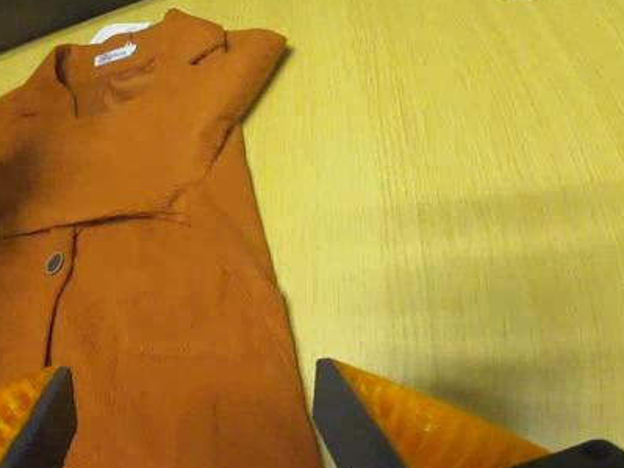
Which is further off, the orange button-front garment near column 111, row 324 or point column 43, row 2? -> Point column 43, row 2.
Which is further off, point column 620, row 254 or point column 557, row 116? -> Point column 557, row 116.
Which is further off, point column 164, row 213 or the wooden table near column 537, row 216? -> Point column 164, row 213.
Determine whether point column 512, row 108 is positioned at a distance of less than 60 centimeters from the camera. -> Yes.
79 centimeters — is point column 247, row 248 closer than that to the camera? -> Yes.
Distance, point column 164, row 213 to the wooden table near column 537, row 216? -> Approximately 26.3 centimeters.
